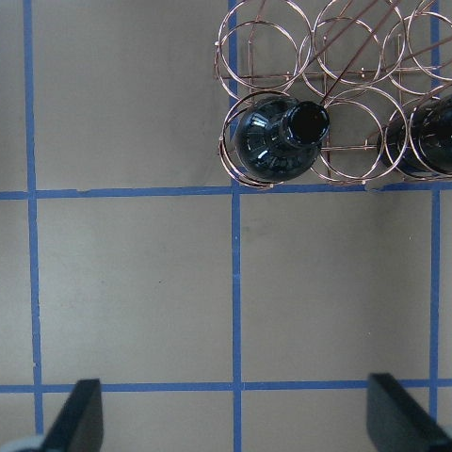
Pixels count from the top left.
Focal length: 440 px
| sideways alignment to the bottle at pixel <282, 131> | 4.0 cm to the right |
| the bottle at pixel <282, 131> height off gripper centerline, wrist view | 10.8 cm up |
| approach-axis distance from the gripper tips to the bottle at pixel <282, 131> | 12.7 cm |
